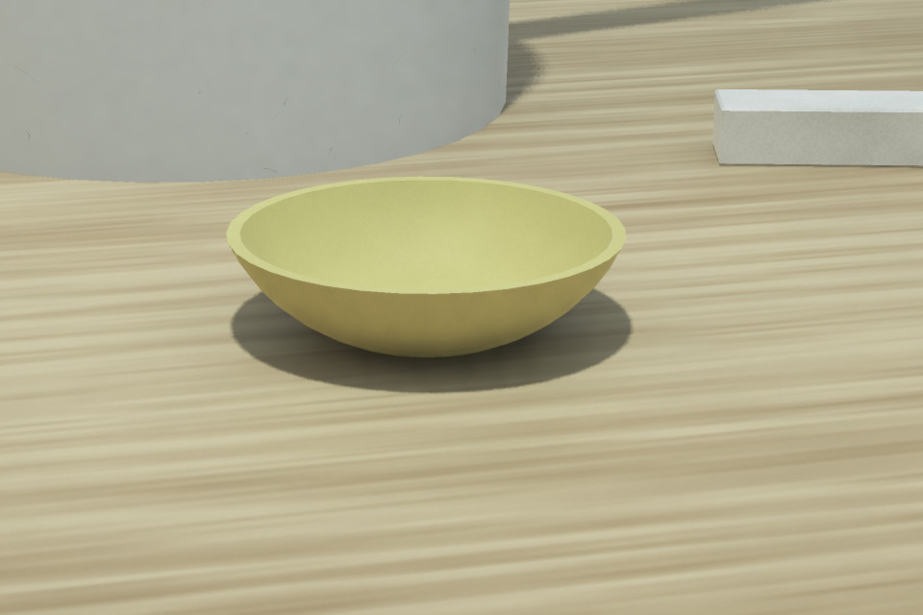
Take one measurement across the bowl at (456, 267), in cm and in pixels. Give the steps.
Physical span ≈ 7.8 cm
Edge pixels: (243, 267), (610, 267)
Span in the image = 610 − 243 = 367 px
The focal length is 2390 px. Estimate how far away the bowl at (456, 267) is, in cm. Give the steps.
Distance from the camera = focal length × physical span / span in the image = 2390 × 7.8 / 367 = 50.8 cm
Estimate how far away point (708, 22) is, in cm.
84.7
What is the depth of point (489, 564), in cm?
41.9
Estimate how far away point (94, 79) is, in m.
0.639
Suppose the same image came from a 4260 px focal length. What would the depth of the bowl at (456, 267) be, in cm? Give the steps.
Distance from the camera = focal length × physical span / span in the image = 4260 × 7.8 / 367 = 90.5 cm
